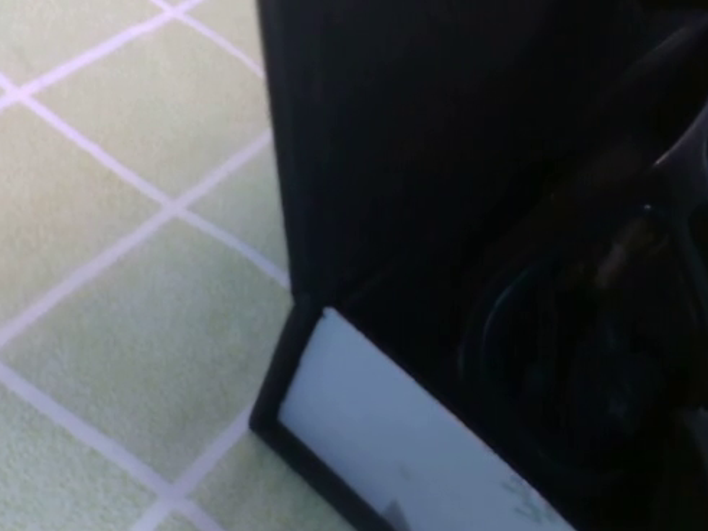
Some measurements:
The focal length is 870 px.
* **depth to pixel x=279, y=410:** 5.8 inches.
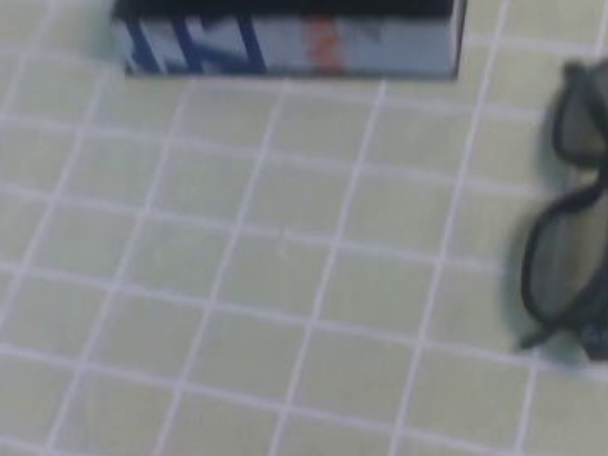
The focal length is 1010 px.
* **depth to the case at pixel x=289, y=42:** 19.2 inches.
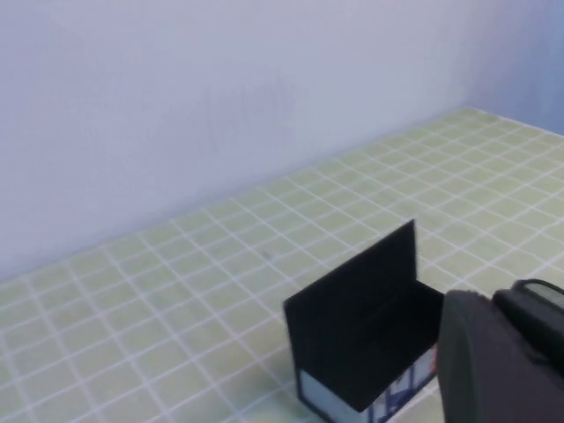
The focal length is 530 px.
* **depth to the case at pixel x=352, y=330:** 18.8 inches.
